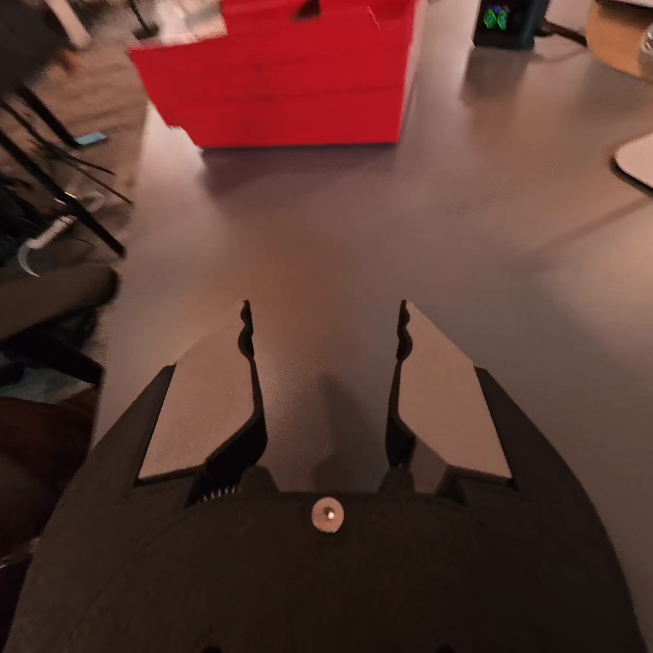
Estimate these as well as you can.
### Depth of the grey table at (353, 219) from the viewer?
25.4 centimetres.

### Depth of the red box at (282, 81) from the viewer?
26.1 centimetres.

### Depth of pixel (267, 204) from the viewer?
28.5 centimetres.

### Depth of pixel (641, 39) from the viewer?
16.6 centimetres.

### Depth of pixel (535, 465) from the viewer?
6.2 centimetres.

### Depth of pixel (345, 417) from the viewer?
16.9 centimetres.

